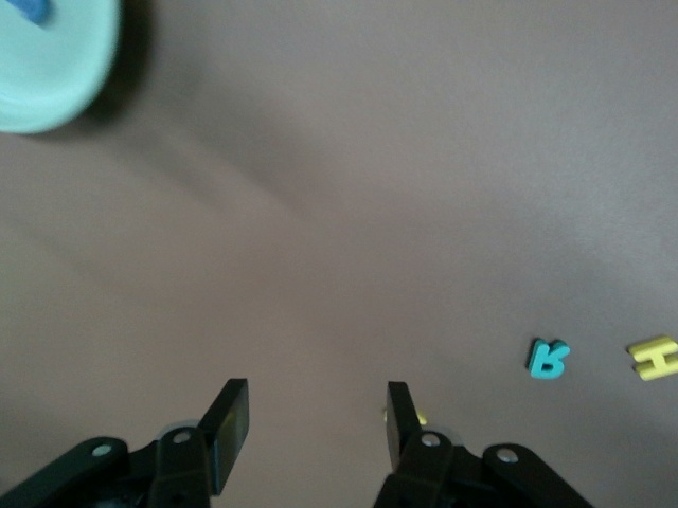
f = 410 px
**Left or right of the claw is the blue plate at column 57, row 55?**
left

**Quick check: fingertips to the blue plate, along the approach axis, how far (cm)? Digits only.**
13.6

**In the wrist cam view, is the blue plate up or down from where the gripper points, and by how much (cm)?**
19.2 up

